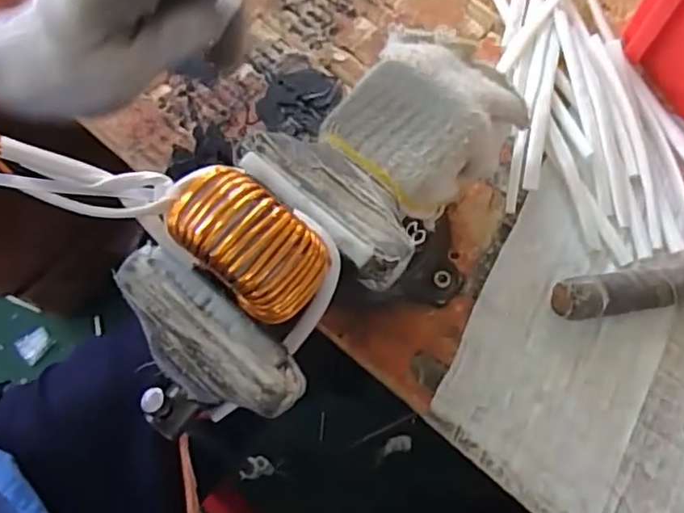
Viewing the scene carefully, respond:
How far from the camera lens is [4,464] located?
20.33 inches

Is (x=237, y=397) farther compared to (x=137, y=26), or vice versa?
(x=137, y=26)

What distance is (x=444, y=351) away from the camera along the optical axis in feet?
1.390

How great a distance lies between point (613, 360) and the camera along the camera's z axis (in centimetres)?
41.7

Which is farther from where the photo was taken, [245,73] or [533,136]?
[245,73]

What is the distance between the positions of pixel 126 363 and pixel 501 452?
33.3 cm

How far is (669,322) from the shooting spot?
423mm

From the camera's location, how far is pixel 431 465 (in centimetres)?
116.5

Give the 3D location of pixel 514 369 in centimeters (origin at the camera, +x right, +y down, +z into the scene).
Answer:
(11.2, 7.4, 41.4)

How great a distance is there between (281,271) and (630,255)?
0.900ft

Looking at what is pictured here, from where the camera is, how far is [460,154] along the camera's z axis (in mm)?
346

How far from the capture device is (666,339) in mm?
419

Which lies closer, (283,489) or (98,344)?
(98,344)

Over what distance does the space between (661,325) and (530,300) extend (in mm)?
86

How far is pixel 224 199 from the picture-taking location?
0.273 m

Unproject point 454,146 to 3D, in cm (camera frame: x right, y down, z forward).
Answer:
(6.1, -5.9, 34.5)

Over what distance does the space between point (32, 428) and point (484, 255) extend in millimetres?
398

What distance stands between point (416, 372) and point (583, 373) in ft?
0.358

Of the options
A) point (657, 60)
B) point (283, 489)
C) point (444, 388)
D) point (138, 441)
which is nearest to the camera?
point (444, 388)

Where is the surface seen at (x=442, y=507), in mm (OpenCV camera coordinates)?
(180, 451, 1139)

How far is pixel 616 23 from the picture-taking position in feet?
1.685

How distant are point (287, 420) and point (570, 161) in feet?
2.841

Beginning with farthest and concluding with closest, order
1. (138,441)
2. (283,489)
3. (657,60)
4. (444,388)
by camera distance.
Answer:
(283,489) > (138,441) > (657,60) > (444,388)
